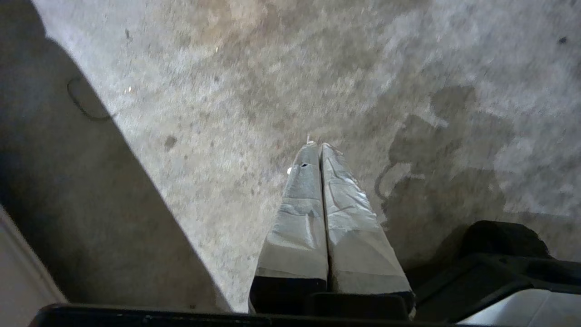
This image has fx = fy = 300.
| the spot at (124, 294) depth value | 23 inches |
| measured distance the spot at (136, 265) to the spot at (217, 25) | 18 inches |
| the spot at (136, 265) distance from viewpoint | 22 inches |
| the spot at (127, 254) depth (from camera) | 22 inches |
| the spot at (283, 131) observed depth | 20 inches |
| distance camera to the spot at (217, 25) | 19 inches |
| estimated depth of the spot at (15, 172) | 21 inches |
